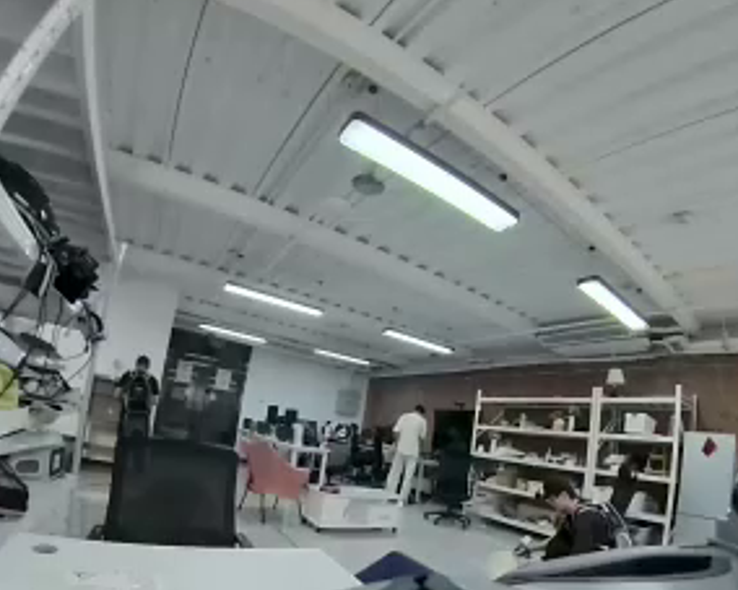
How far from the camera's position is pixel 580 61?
66.09 inches

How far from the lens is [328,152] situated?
2778mm

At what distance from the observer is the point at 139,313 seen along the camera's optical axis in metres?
5.439

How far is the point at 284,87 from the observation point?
2277mm

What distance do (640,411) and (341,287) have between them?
4034 mm

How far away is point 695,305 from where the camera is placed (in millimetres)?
3469

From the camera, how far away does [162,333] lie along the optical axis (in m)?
5.543

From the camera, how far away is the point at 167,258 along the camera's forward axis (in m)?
4.947

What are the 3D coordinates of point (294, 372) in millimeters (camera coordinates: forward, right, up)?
(5964, -1159, -1178)

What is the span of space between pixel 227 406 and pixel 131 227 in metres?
2.893

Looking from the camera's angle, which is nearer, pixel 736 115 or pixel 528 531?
pixel 736 115

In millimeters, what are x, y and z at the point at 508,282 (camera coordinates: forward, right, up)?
(4127, 1492, 174)

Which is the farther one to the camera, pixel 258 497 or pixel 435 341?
pixel 435 341

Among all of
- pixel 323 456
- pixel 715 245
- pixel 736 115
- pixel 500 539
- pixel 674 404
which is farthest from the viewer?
pixel 323 456

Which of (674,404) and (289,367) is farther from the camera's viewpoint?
(289,367)

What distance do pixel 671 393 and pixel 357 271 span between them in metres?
4.032

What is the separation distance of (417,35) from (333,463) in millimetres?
5303

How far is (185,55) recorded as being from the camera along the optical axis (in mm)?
2106

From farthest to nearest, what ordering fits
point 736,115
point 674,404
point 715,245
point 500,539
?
point 500,539 > point 674,404 > point 715,245 > point 736,115

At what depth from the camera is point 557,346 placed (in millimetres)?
4841

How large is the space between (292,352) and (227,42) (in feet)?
15.128

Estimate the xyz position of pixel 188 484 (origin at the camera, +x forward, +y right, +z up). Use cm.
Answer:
(135.7, -72.8, -70.9)

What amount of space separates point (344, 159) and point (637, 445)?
4.224m
